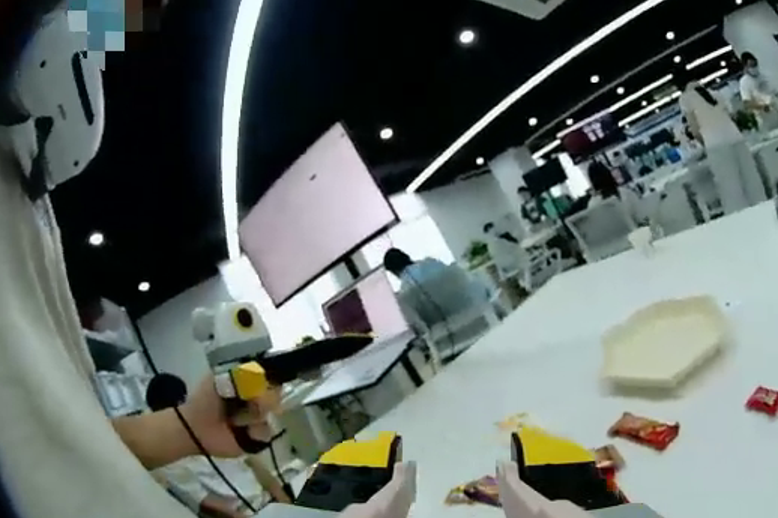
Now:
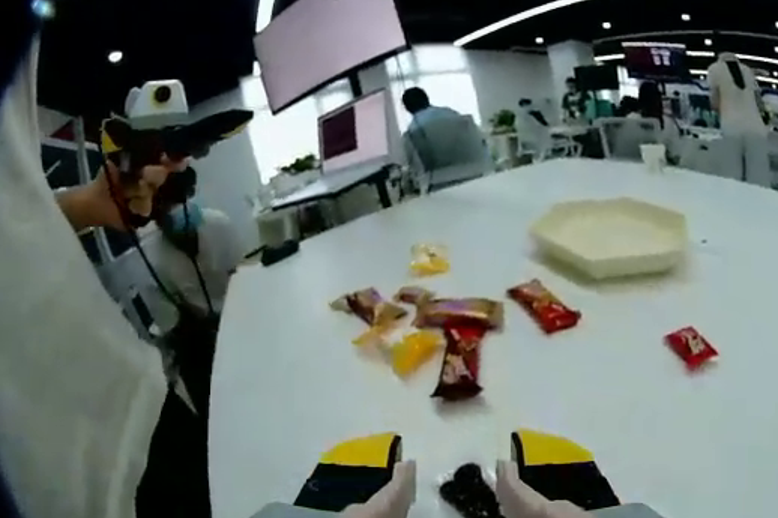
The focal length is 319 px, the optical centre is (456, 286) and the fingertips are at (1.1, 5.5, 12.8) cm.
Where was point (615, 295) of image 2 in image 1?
[692, 392]
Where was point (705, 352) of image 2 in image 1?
out of view
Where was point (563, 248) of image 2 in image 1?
[638, 378]
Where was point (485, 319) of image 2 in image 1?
[610, 464]
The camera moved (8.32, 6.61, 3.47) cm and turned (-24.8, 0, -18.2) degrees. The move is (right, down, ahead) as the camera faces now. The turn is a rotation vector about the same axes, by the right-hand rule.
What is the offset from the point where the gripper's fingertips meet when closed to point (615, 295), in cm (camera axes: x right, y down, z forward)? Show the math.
Same point in image 1: (692, 392)
Lens distortion: too large to triangulate
Depth ≈ 28.6 cm
Right of the camera ≈ 15.6 cm
Down from the camera ≈ 0.9 cm
From the fingertips = (right, down, depth) − fingertips = (15.6, 0.9, 28.6) − (1.1, 5.5, 12.8) = (14.5, -4.6, 15.8) cm
Between the fingers? no
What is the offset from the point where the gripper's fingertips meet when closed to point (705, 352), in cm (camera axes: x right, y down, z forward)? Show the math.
Same point in image 1: out of view, so can't triangulate
Depth ≈ 17.7 cm
Right of the camera ≈ 18.2 cm
Down from the camera ≈ 4.8 cm
From the fingertips = (right, down, depth) − fingertips = (18.2, 4.8, 17.7) − (1.1, 5.5, 12.8) = (17.1, -0.7, 4.9) cm
Between the fingers? no
